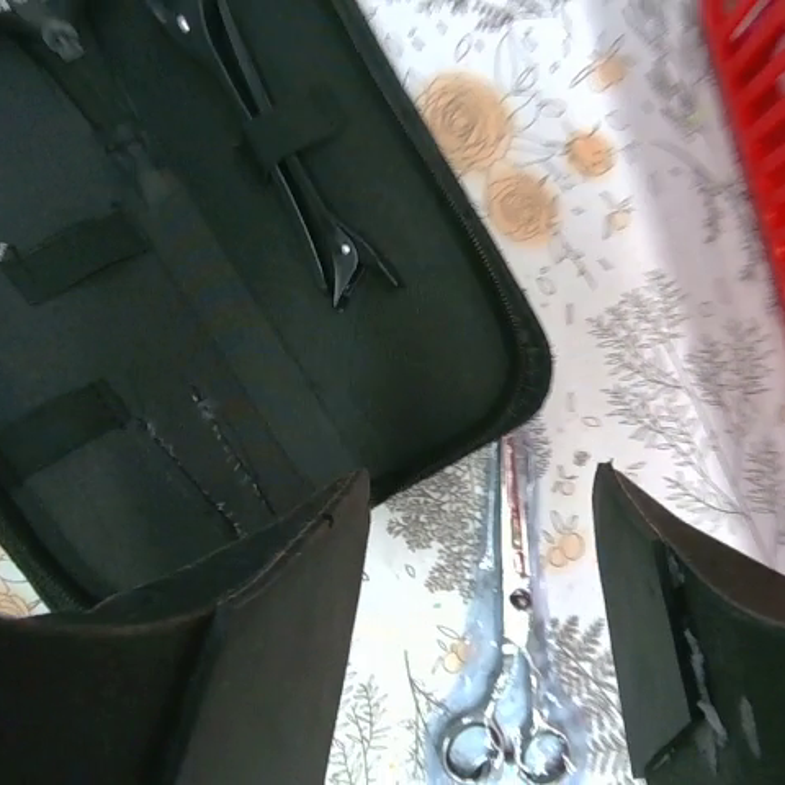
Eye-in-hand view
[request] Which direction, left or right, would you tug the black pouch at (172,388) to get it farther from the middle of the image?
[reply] left
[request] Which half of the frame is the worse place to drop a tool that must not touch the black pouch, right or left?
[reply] left
